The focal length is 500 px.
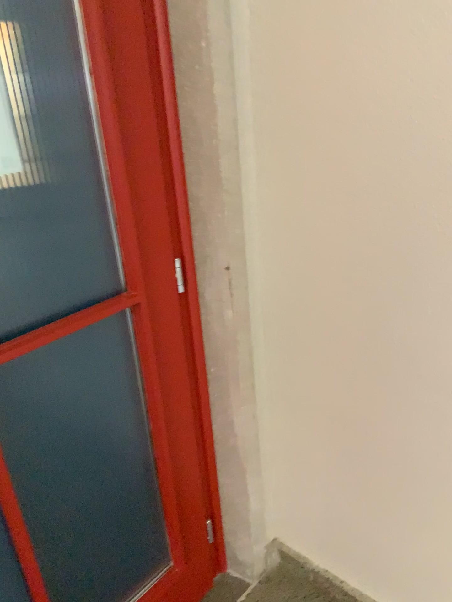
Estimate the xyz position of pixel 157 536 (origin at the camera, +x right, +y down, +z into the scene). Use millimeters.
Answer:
(-189, 680, 1415)

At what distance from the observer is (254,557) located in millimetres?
1704

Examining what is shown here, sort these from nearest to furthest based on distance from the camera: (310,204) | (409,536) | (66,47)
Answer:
1. (66,47)
2. (310,204)
3. (409,536)

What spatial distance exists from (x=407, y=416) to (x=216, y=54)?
93cm

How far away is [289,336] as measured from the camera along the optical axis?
54.0 inches

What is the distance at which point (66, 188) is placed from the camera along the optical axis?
103 centimetres

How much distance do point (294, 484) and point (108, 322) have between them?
0.82m

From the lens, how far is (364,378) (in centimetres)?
125

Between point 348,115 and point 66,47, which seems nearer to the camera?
point 66,47

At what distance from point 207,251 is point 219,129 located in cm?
29

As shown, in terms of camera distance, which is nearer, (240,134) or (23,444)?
(23,444)

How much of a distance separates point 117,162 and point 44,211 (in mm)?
175

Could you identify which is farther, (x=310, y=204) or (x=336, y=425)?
(x=336, y=425)

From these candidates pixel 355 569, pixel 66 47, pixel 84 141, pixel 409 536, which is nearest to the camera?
pixel 66 47

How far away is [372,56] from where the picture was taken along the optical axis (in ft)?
3.18

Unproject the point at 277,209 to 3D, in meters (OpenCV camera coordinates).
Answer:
(0.13, -0.21, 1.25)

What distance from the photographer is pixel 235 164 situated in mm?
1166

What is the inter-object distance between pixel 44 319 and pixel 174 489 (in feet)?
2.30

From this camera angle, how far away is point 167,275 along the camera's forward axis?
1227 millimetres

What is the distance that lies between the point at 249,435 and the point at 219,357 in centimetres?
36

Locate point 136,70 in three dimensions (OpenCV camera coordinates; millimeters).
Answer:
(-183, -464, 1043)

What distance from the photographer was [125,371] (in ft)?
4.04

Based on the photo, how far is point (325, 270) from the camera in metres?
1.22
